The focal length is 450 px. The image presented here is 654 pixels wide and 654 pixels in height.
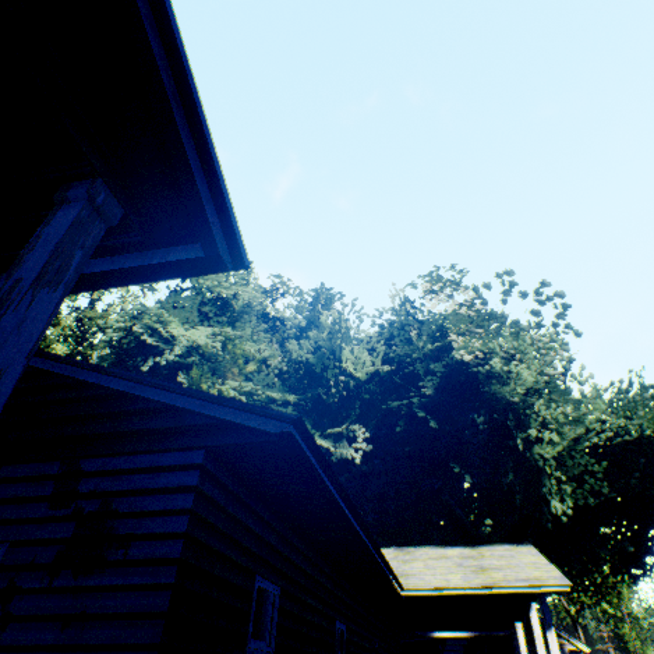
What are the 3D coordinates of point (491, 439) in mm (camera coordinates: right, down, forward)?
(6903, 4678, 18412)

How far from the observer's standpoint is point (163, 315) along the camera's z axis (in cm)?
2100

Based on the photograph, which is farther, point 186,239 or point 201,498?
point 201,498

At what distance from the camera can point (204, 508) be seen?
17.4 ft

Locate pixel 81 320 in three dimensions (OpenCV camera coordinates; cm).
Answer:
(-1235, -41, 2354)

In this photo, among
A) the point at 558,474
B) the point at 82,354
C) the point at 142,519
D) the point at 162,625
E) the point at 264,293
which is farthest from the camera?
the point at 264,293

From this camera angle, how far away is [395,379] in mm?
23125

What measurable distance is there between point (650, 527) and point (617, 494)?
268cm

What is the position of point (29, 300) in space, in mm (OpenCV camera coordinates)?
(-1312, -123, 2076)

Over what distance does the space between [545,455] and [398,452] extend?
339 inches

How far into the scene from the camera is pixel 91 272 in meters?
2.98

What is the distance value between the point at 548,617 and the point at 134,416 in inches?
463

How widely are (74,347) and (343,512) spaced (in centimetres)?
1815

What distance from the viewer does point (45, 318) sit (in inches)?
84.5

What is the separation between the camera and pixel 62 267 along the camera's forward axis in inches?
89.3

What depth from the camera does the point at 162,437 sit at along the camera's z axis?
5682 mm

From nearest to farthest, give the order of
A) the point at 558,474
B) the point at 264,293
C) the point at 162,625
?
the point at 162,625 < the point at 558,474 < the point at 264,293

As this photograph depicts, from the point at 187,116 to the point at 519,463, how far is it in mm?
18631

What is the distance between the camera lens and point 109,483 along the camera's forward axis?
547cm

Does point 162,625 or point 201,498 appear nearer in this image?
point 162,625

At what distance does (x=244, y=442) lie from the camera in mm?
5348

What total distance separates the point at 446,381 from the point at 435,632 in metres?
11.2

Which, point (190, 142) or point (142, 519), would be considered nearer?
point (190, 142)
